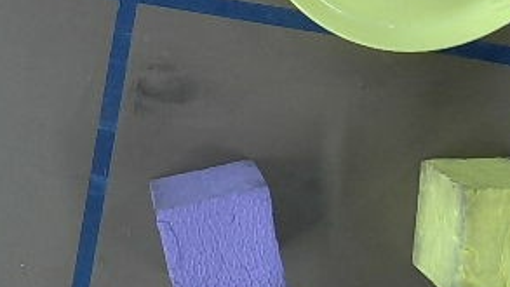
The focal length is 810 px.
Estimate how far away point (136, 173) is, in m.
0.447
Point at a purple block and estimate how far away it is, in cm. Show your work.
Position in the image: (213, 211)
Endpoints: (164, 250), (273, 226)
Apparent size = √((273 - 164)² + (250 - 226)²) = 112 px
Actual size ≈ 5.4 cm
Depth = focal length · actual size / apparent size = 810 · 5.4 / 112 = 39.1 cm
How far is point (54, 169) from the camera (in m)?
0.445
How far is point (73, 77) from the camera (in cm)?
43.3
